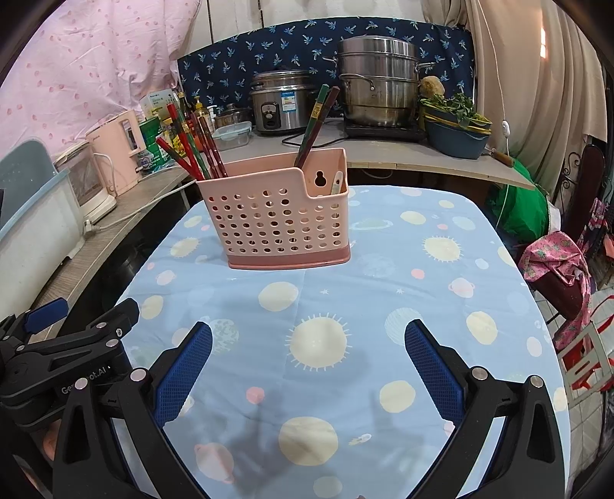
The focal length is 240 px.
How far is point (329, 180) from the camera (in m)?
0.31
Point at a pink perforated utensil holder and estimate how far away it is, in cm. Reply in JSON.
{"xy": [278, 215], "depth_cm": 28.4}
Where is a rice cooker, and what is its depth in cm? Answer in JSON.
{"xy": [282, 102], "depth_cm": 70.7}
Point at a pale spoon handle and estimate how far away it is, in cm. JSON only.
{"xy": [337, 182], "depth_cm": 31.2}
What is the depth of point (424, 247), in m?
0.34
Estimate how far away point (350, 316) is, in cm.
26.6
